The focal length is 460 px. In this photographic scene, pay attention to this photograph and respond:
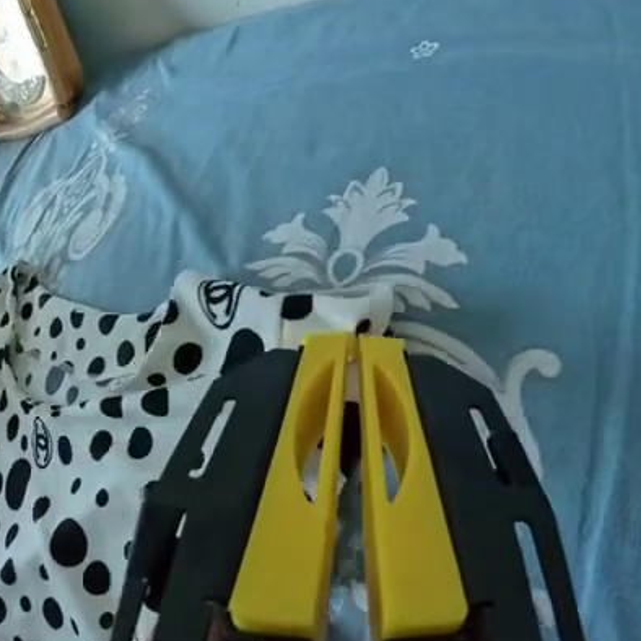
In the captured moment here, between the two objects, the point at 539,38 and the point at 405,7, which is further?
the point at 405,7

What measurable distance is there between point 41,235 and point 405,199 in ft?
1.313

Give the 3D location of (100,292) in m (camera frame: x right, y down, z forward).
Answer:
(-0.170, -0.023, 0.329)

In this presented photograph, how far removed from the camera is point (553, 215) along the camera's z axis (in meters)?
0.202

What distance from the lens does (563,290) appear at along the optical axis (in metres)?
0.185

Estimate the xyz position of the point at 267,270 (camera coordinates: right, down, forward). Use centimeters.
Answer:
(-3.0, -2.9, 26.2)

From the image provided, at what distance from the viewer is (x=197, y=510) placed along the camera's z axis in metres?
0.072

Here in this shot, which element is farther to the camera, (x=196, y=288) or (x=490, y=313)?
(x=196, y=288)

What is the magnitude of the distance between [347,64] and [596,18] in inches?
7.63

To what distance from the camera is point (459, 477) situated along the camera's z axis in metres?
0.077

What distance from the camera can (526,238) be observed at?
204 mm

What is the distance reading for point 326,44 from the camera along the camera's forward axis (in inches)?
14.30

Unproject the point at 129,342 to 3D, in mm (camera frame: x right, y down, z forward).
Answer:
(-123, 13, 280)

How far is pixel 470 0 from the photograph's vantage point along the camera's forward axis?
31.6 centimetres

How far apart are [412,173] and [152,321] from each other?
179 mm

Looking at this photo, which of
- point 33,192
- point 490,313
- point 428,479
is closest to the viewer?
point 428,479

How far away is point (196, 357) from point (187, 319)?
0.072ft

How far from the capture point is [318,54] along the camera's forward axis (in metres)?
0.361

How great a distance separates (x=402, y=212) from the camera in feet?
0.793

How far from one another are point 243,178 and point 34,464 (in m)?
0.247

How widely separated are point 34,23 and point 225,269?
1.780ft

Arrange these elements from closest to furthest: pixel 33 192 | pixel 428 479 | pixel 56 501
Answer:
pixel 428 479, pixel 56 501, pixel 33 192

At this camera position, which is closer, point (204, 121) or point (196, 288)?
point (196, 288)
